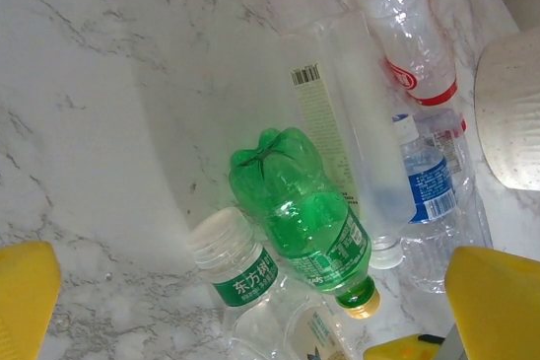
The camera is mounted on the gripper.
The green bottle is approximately fifty-seven millimetres in width.
